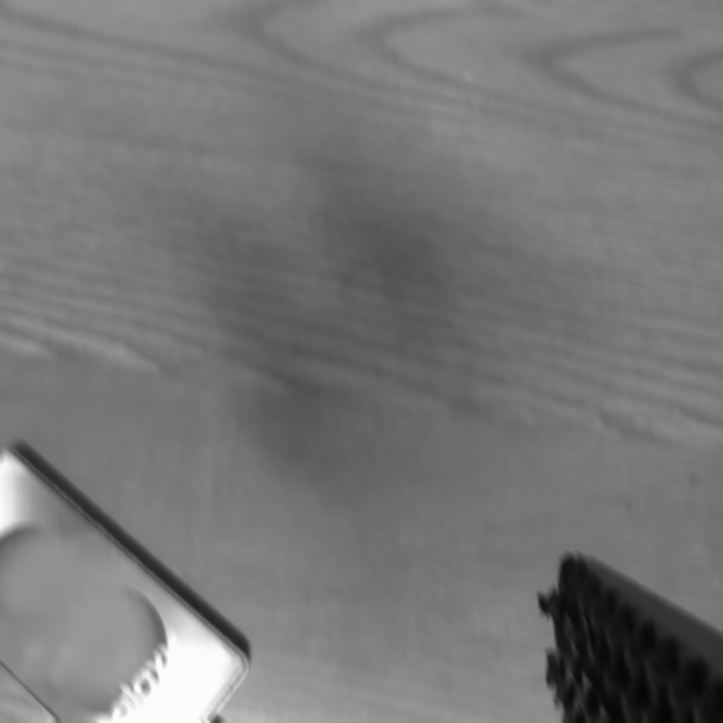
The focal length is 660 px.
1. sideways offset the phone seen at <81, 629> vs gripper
left 9.3 cm
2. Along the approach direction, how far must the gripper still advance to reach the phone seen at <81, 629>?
~15.2 cm
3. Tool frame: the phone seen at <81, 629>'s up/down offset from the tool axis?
down 17.8 cm
